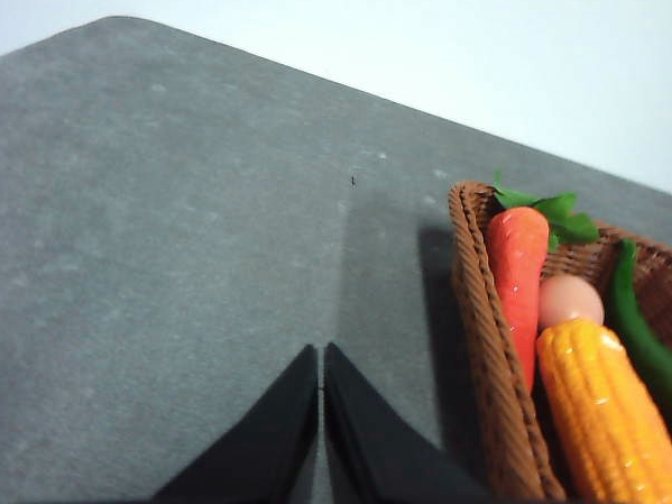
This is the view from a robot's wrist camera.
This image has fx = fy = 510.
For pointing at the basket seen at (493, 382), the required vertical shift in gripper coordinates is down.
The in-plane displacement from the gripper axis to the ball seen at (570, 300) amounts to 15.6 centimetres to the right and 8.1 centimetres down.
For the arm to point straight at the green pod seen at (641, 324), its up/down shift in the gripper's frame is 10.9 centimetres down.
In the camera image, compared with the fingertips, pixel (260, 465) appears lower.
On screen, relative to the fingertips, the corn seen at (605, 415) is lower.
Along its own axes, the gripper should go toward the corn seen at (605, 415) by 13.1 centimetres to the right and 9.2 centimetres down.
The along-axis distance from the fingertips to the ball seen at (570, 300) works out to 18.3 centimetres.
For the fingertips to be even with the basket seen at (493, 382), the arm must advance 8.4 centimetres.
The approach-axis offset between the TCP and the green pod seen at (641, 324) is 20.2 centimetres.
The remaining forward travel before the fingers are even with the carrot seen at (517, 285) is 18.2 centimetres.
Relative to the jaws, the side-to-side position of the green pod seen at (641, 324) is 21.8 centimetres to the right.
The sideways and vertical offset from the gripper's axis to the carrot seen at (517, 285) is 12.1 centimetres to the right and 7.0 centimetres down.
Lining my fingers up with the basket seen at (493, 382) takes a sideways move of 7.5 centimetres to the right.
